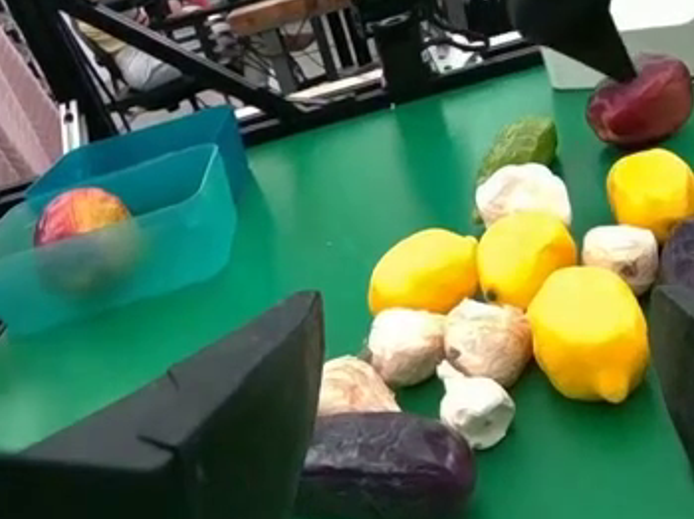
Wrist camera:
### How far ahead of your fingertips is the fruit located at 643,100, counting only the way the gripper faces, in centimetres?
38

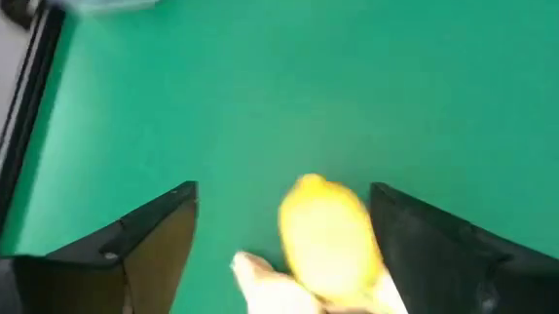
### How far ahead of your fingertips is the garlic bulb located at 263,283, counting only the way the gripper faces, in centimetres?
5

